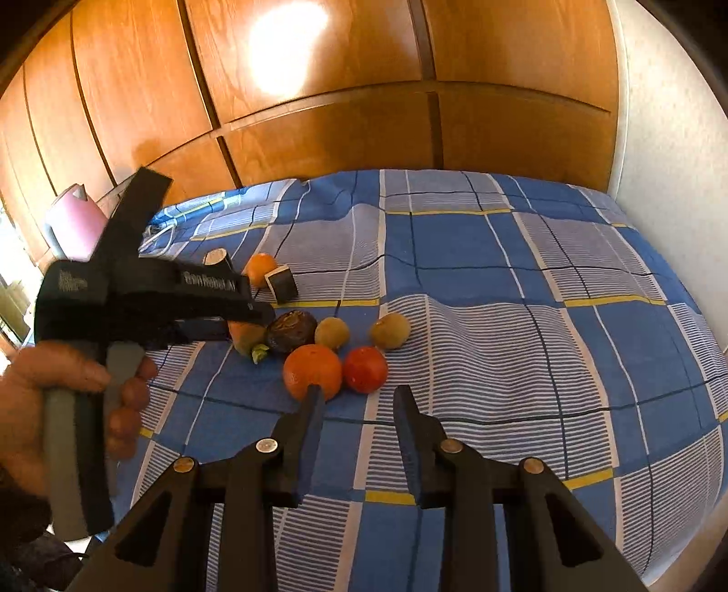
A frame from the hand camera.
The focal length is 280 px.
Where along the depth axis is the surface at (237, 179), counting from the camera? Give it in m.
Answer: 0.481 metres
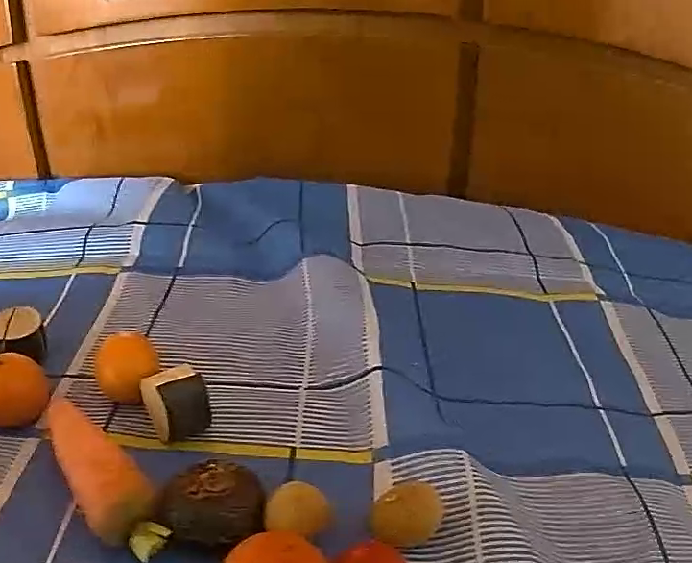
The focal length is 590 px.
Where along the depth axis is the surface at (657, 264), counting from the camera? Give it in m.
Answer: 0.445 metres
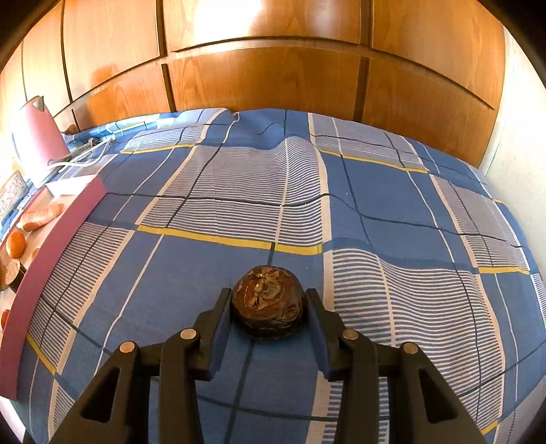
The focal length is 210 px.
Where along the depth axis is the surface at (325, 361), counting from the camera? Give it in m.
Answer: 0.067 metres
